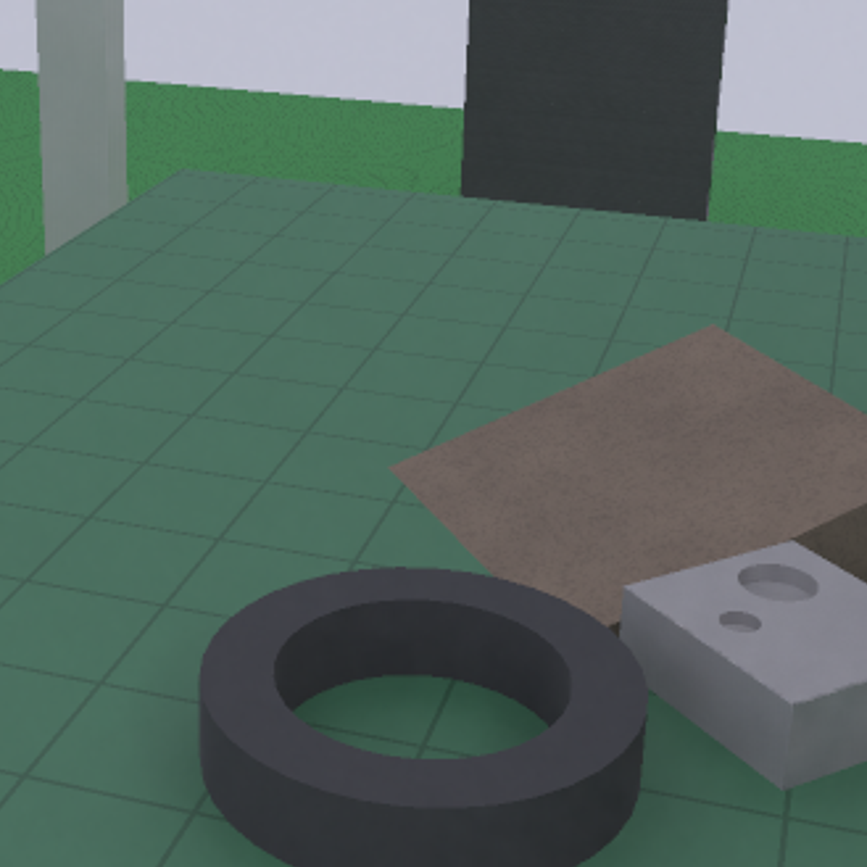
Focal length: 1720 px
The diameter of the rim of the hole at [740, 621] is 0.4 inches.
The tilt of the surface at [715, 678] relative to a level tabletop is 90 degrees.
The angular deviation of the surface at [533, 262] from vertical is 90 degrees.
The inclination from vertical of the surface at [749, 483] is 73 degrees.
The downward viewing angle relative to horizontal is 24 degrees.
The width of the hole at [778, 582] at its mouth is 0.9 inches.
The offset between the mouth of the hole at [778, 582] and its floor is 0.2 inches.
